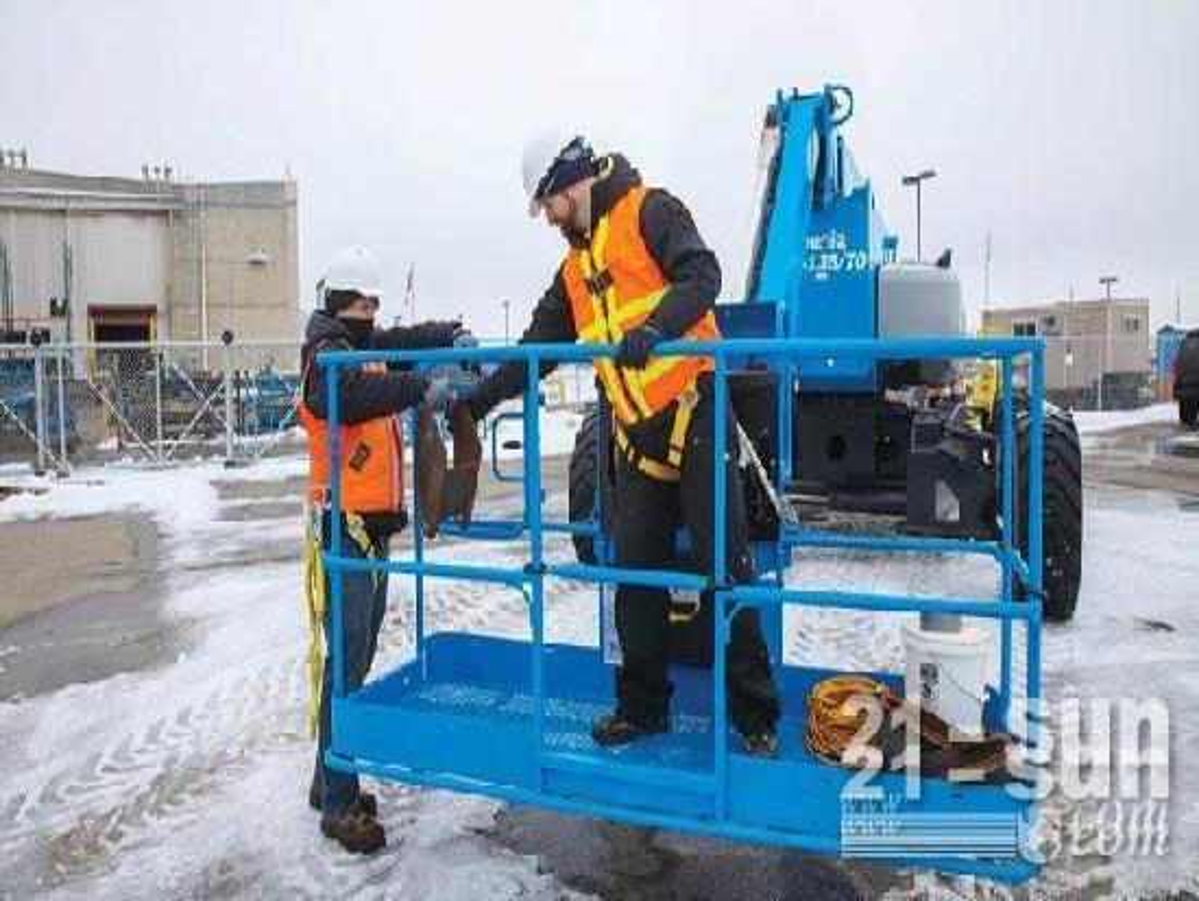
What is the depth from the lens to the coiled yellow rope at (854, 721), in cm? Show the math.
Opposite edges: (805, 721), (903, 721)
Actual size across the line of sight ≈ 28.5 cm
Size in pixels = 903 - 805 = 98 px
Focal length ≈ 1060 px
Depth = focal length × actual size / size in pixels = 1060 × 28.5 / 98 = 308.3 cm
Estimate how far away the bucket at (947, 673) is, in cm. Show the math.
Opposite edges: (961, 619), (962, 739)
Actual size across the line of sight ≈ 36.4 cm
Size in pixels = √((962 - 961)² + (739 - 619)²) = 120 px
Depth = focal length × actual size / size in pixels = 1060 × 36.4 / 120 = 321.5 cm
